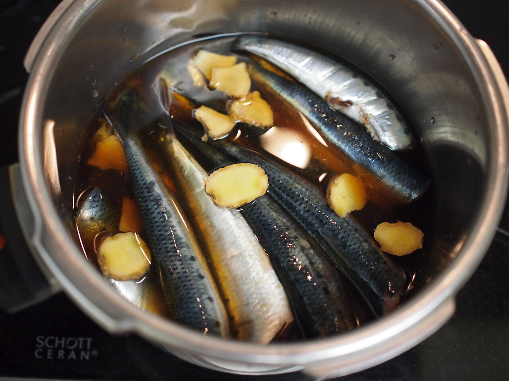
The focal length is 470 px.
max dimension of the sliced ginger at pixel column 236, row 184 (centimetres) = 3.7
